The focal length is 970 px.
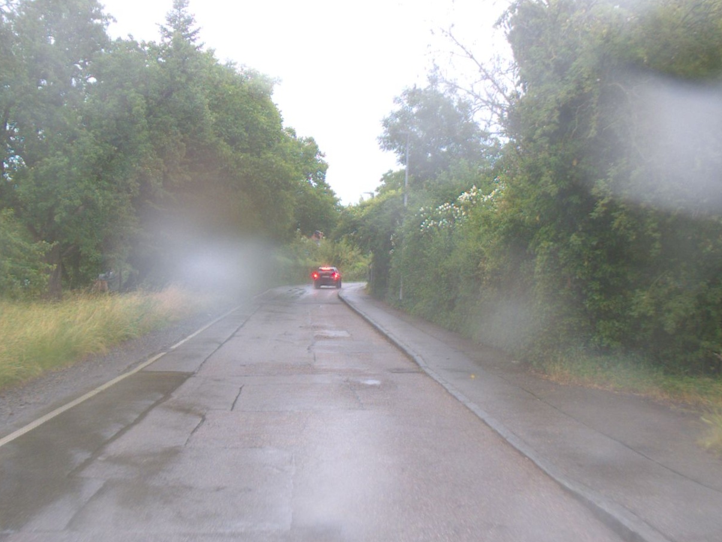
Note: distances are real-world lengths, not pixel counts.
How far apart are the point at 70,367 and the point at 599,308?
869cm

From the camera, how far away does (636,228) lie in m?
13.7

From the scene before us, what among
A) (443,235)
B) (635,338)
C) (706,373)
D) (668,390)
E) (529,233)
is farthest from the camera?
(443,235)

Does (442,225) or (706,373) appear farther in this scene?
(442,225)

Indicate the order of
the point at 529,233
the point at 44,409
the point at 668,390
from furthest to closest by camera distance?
the point at 529,233 → the point at 668,390 → the point at 44,409

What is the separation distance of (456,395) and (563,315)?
11.7ft

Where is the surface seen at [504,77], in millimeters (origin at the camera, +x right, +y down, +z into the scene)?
(2342, -3003, 15908)

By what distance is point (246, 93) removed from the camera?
43.0 m

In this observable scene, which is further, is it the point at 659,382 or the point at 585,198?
the point at 585,198

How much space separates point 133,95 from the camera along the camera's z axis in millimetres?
26610

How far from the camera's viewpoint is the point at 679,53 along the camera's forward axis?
12.6 metres

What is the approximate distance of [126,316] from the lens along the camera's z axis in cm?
2103

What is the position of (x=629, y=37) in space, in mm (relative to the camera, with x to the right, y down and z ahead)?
(3427, -2837, 12500)

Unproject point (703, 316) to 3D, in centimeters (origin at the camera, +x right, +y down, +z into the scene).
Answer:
(506, 65, 1449)

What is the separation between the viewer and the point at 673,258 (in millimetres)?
14813

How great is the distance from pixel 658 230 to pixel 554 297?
1.82 meters

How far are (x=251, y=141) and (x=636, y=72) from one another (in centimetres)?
3053

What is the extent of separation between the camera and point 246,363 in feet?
54.4

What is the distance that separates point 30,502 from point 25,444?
2.22 metres

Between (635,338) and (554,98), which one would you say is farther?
(635,338)

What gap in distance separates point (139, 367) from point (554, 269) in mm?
7056

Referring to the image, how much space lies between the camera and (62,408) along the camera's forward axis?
36.3ft

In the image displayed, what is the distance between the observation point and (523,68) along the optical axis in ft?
48.3
